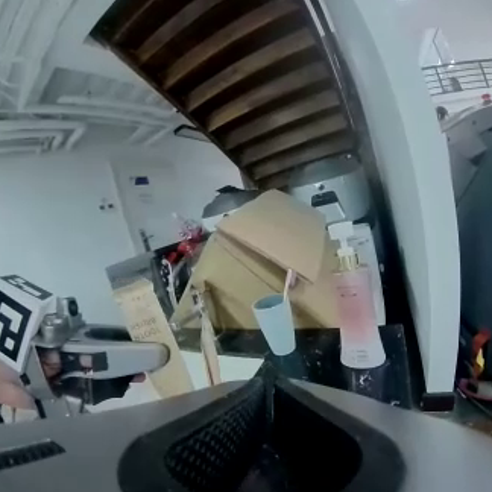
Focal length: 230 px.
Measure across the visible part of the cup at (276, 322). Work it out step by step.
Real span ~ 13.1 cm
Edge pixels: (267, 296), (286, 352)
Apparent span = sqrt((286 - 267)**2 + (352 - 296)**2) = 59 px
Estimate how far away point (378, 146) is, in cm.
148.9
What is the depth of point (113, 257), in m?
2.32
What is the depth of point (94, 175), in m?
2.16
